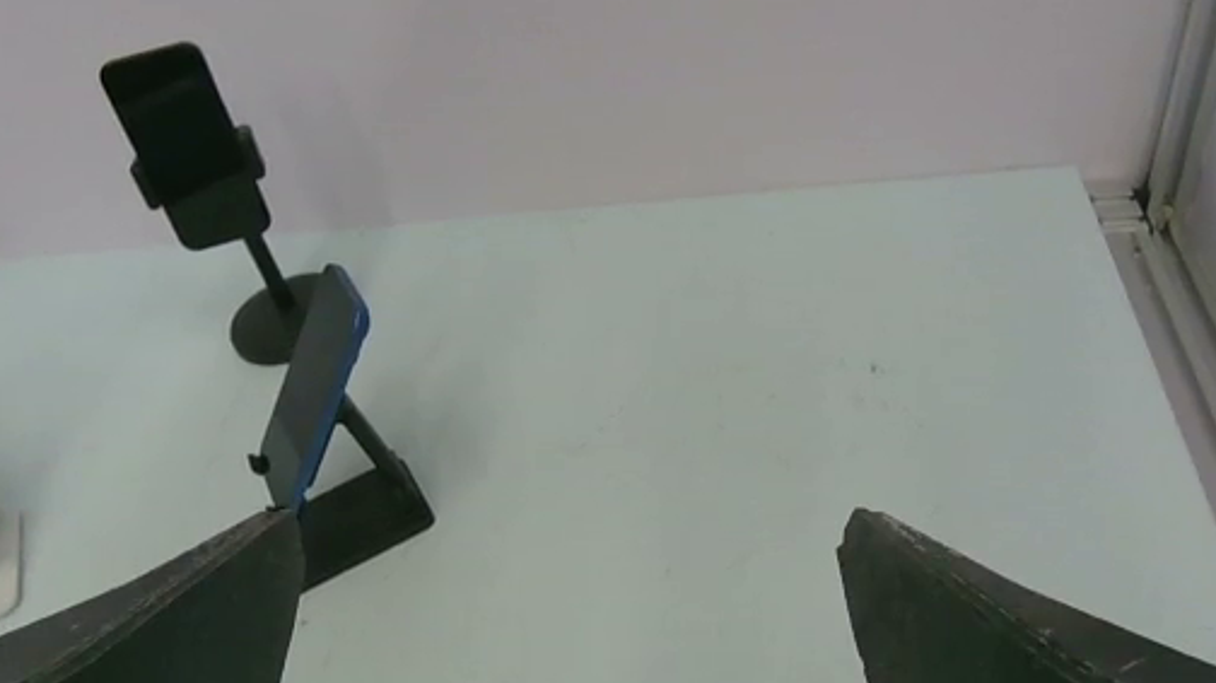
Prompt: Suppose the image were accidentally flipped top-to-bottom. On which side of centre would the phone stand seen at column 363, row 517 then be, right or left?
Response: Left.

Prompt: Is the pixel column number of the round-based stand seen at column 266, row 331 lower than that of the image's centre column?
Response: Yes.

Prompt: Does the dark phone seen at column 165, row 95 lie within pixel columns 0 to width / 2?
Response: Yes.

